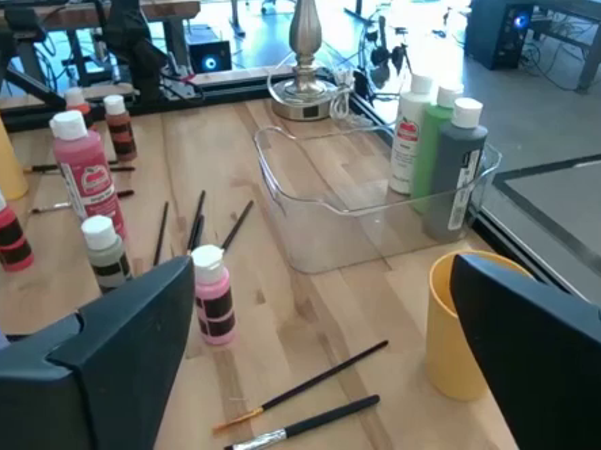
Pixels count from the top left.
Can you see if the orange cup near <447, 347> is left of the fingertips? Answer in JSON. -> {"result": false}
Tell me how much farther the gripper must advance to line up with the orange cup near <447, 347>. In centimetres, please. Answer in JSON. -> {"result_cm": 18.0}
